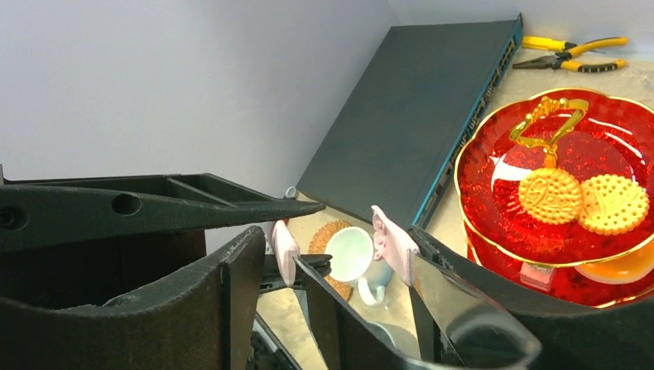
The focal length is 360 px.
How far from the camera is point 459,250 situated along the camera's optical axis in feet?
1.799

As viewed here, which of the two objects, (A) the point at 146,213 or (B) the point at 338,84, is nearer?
(A) the point at 146,213

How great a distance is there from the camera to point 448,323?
0.088 meters

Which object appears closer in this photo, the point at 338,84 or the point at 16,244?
the point at 16,244

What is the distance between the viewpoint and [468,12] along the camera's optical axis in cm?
71.1

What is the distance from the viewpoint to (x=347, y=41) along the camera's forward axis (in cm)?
80.0

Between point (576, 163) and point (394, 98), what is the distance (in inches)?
18.05

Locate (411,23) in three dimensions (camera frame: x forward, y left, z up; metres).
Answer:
(0.857, -0.200, 0.383)

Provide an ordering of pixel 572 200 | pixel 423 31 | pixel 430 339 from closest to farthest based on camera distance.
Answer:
pixel 430 339 < pixel 572 200 < pixel 423 31

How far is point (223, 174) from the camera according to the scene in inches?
28.95

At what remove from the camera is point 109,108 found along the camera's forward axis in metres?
0.585

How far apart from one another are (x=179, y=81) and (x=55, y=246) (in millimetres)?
555

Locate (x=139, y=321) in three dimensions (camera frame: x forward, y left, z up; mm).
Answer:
(55, 29, -21)

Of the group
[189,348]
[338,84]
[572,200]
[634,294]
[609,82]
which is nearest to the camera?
[189,348]

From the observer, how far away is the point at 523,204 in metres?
0.296

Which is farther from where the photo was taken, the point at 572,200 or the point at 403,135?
the point at 403,135

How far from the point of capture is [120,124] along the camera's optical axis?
1.971ft

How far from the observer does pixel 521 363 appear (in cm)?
5.4

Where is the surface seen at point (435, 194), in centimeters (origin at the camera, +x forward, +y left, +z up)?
(58.3, -17.7, -1.6)

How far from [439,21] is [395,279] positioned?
0.571 m

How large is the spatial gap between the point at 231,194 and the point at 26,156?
0.530 m

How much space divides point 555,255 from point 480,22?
56.9 centimetres

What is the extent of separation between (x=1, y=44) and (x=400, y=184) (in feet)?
1.968
